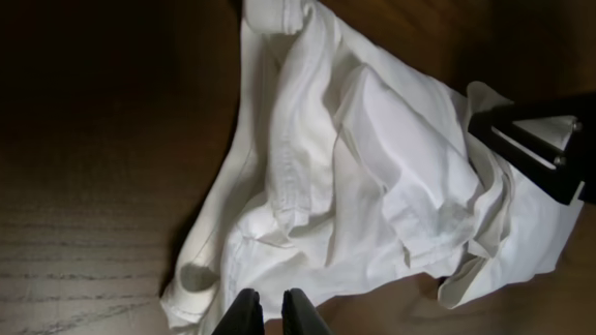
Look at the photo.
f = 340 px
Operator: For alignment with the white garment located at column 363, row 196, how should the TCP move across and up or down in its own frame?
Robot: 54 mm right, 22 mm down
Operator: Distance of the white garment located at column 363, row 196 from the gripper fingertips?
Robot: 121 mm
